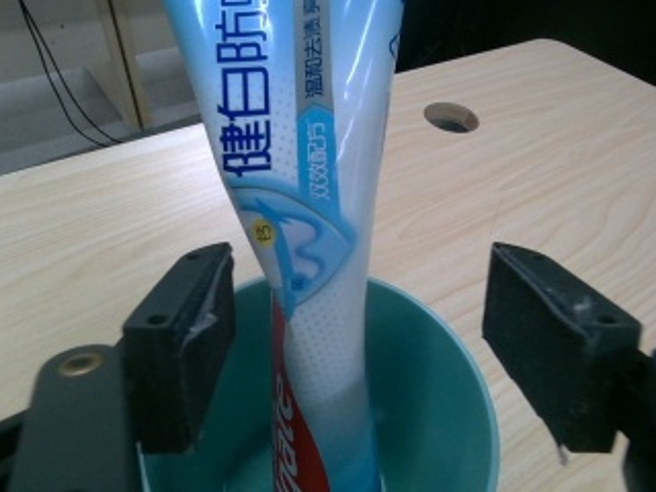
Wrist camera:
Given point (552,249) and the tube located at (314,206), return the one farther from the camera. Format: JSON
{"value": "point (552,249)"}
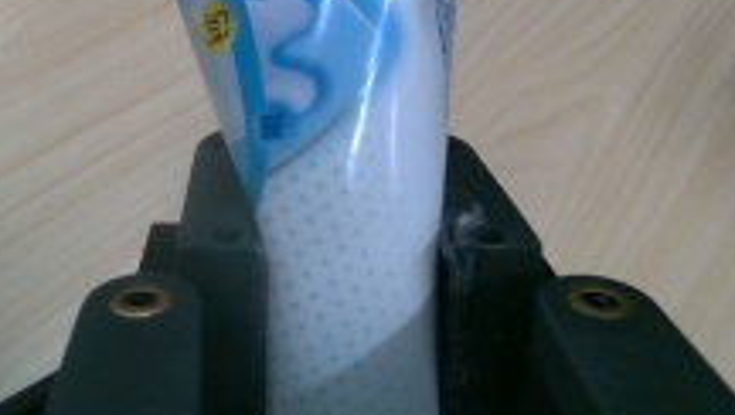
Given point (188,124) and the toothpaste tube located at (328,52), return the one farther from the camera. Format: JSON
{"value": "point (188,124)"}
